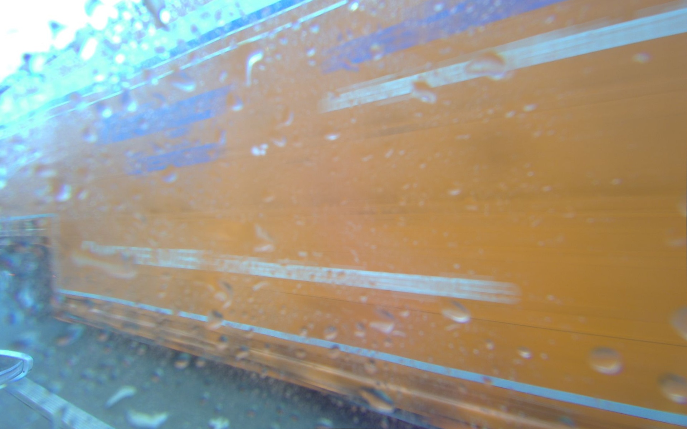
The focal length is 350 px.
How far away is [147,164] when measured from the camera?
157 inches

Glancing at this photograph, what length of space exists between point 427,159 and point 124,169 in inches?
147

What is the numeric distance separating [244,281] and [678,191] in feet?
9.66

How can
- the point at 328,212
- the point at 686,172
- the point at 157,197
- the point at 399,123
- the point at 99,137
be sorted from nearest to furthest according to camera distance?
the point at 686,172
the point at 399,123
the point at 328,212
the point at 157,197
the point at 99,137

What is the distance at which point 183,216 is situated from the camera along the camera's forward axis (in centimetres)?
368

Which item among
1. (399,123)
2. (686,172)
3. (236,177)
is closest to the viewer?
(686,172)

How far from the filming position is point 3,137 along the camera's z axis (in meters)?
6.32

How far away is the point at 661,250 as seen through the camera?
5.41ft

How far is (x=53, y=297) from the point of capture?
5418 millimetres

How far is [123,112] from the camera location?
4.25 m

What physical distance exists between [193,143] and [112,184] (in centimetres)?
157

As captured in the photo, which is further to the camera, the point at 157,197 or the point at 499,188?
the point at 157,197

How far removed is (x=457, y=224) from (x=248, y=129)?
206cm

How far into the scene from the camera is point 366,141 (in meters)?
2.52

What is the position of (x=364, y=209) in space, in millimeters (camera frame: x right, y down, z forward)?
(146, -82, 2520)

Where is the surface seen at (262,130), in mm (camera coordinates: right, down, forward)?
(-720, -768, 3085)

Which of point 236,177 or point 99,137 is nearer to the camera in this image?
point 236,177

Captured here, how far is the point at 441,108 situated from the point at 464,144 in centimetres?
28

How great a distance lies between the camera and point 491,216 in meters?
2.07

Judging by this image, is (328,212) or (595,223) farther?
(328,212)

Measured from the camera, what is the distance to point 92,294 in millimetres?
4578

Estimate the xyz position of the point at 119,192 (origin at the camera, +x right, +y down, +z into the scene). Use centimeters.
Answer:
(-277, -34, 434)

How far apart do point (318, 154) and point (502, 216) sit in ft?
4.67
